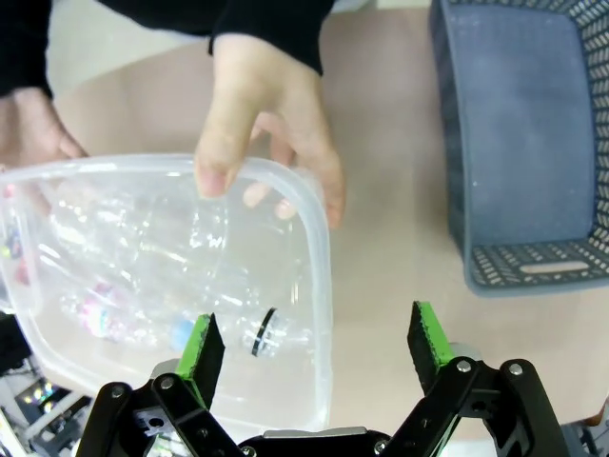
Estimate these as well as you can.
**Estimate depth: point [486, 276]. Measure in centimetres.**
28.5 cm

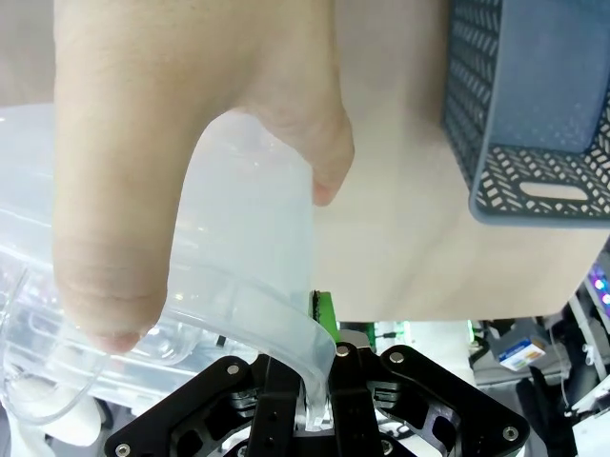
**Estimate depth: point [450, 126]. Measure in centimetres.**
28.5 cm

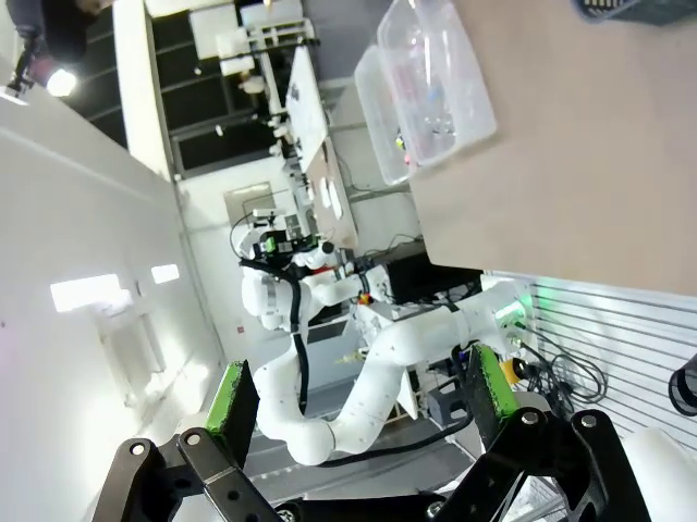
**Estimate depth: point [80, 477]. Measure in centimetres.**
147.9 cm

